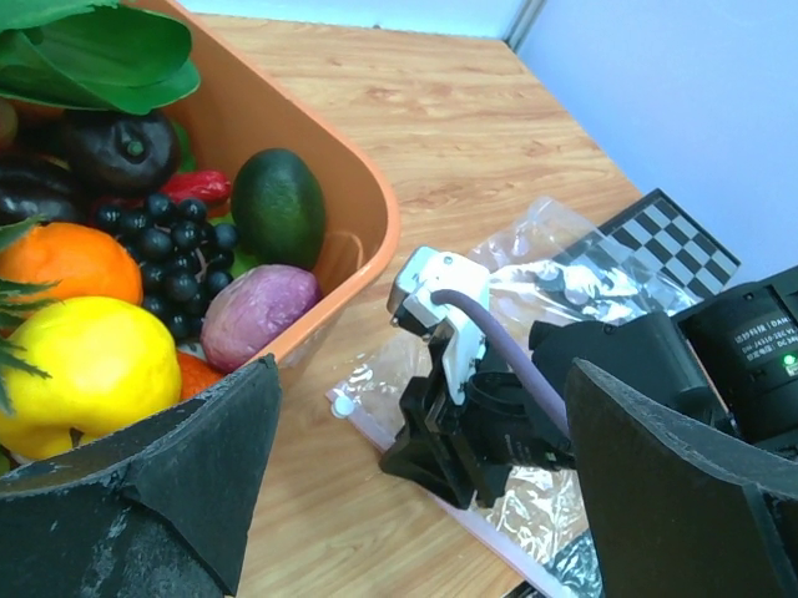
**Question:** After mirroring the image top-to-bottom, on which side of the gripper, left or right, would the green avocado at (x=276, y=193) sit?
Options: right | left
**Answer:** left

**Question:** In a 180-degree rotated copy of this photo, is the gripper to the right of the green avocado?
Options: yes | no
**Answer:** no

